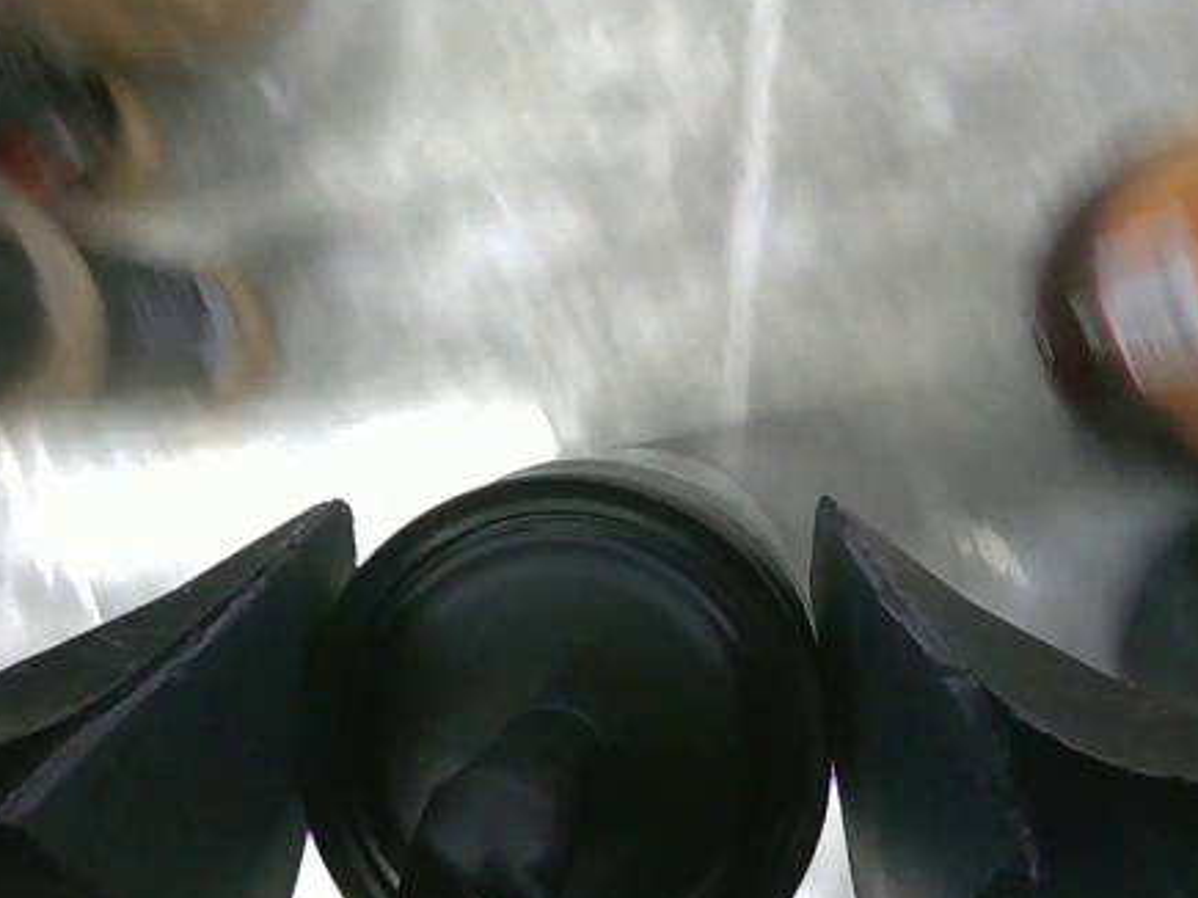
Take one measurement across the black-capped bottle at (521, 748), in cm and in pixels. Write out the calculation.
True size ~ 5.8 cm
Edge pixels: (304, 779), (819, 706)
Apparent size = sqrt((819 - 304)**2 + (779 - 706)**2) = 520 px
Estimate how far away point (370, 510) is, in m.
0.237
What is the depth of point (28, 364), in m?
0.158
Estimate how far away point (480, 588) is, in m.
0.121
